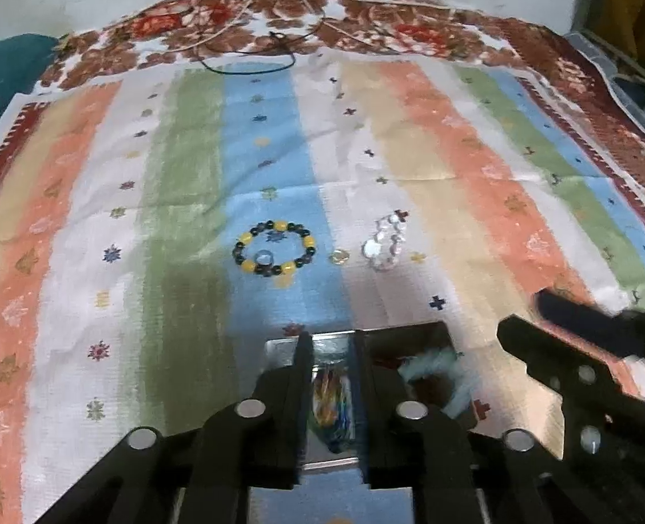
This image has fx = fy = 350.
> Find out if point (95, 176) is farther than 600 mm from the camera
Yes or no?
no
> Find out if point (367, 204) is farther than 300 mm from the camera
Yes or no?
yes
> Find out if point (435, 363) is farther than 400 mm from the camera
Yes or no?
no
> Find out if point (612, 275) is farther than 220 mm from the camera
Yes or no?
yes
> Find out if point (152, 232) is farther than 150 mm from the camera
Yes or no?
yes
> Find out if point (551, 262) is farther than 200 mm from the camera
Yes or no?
yes
